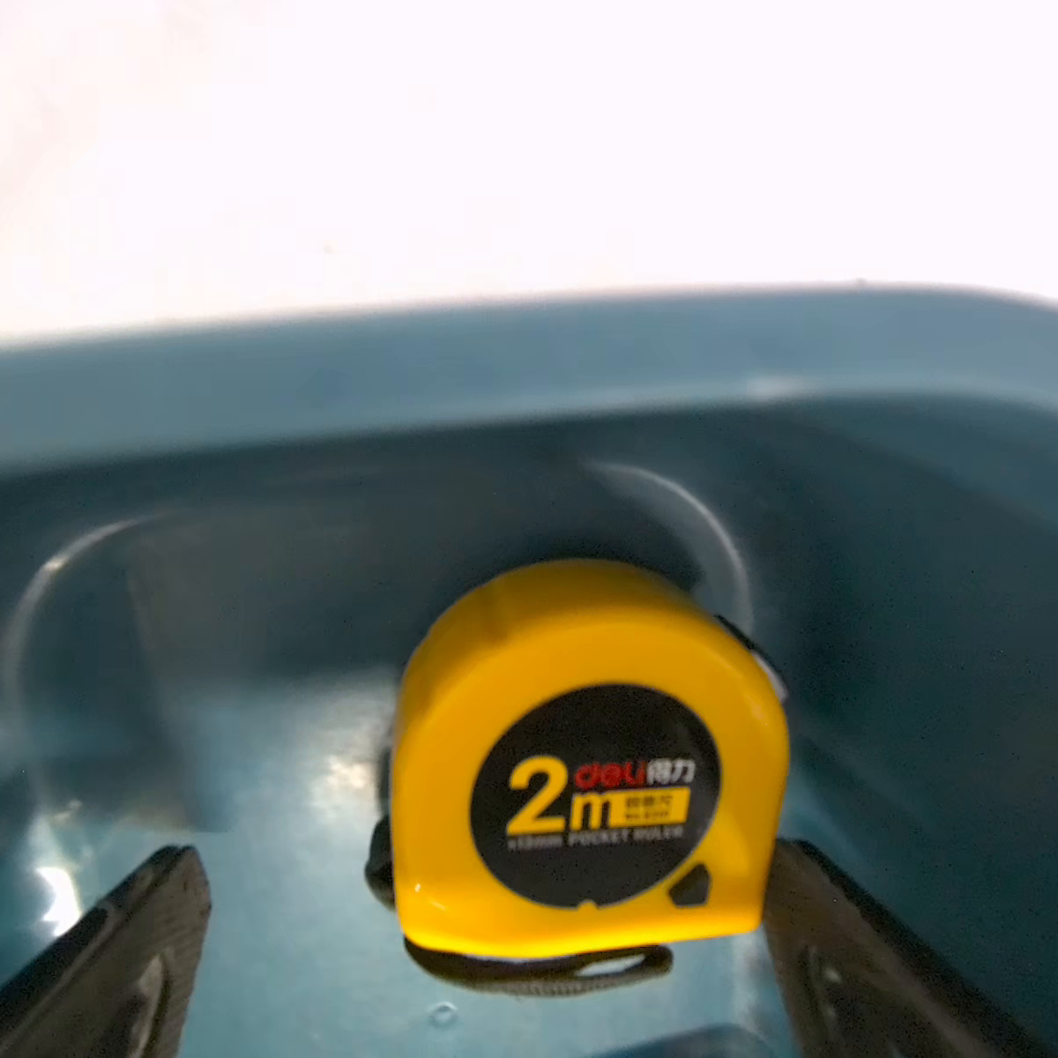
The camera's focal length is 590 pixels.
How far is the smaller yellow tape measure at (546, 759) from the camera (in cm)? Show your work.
True size ~ 5.5 cm
Edge pixels: (392, 759), (787, 759)
Size in the image = 787 - 392 = 395 px
Depth = focal length * true size / size in the image = 590 * 5.5 / 395 = 8.2 cm
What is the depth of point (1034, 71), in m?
0.089
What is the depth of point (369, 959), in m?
0.117
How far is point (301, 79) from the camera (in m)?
0.079
